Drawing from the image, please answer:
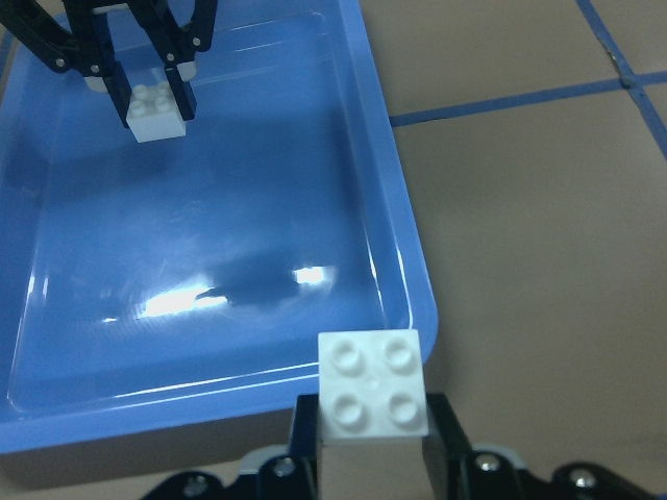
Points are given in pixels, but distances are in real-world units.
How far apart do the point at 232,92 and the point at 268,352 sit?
20.4 centimetres

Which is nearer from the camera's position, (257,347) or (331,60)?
(257,347)

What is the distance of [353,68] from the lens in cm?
31.7

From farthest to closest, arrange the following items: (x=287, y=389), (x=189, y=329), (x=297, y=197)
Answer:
(x=297, y=197) > (x=189, y=329) > (x=287, y=389)

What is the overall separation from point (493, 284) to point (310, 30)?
0.250 m

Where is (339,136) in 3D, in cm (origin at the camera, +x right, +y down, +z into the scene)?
(0.0, -7.5, 32.8)

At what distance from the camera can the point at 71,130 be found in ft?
1.198

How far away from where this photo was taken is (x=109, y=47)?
11.19 inches

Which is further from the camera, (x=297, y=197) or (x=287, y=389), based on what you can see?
(x=297, y=197)

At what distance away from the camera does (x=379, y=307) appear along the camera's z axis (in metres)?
0.268

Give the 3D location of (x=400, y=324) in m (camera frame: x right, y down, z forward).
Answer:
(0.031, 0.040, 0.244)

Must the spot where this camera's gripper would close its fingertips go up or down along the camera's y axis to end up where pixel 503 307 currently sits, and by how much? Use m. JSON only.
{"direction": "up", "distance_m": 0.027}

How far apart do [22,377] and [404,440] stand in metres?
0.245

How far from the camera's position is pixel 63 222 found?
1.066ft

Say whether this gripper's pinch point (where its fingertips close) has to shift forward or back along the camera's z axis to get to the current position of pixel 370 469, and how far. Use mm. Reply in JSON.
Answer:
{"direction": "forward", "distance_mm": 72}

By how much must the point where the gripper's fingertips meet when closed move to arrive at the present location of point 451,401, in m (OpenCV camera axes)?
(0.045, 0.018, 0.082)

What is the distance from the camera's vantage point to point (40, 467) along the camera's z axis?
253mm

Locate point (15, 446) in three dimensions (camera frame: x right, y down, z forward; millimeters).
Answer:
(-158, 97, 233)

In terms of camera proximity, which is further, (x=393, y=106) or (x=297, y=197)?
(x=393, y=106)

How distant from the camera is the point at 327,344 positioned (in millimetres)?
148

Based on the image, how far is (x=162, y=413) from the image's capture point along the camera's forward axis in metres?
0.232

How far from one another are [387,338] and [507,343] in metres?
0.128

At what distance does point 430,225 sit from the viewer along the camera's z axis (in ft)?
0.949

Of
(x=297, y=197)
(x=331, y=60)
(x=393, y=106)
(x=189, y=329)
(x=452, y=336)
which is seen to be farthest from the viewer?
(x=331, y=60)

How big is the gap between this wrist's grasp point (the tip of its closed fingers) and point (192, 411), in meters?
0.109

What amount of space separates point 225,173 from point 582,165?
0.750 feet

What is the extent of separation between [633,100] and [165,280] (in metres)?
0.321
